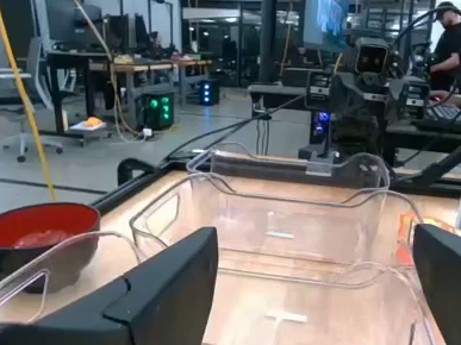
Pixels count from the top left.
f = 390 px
the red bowl at column 68, row 219 distance from fingertips:
41.5 cm
